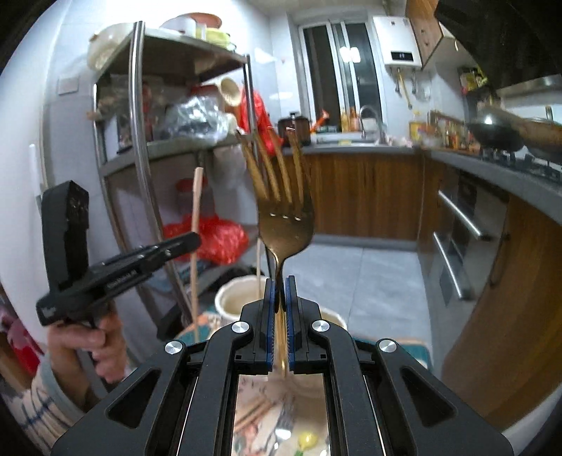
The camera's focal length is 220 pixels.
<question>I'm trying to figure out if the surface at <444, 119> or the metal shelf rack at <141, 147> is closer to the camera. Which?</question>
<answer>For the surface at <444, 119> versus the metal shelf rack at <141, 147>, closer to the camera is the metal shelf rack at <141, 147>.</answer>
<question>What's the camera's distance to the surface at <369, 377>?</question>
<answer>The camera sees the surface at <369, 377> at a depth of 0.062 meters.</answer>
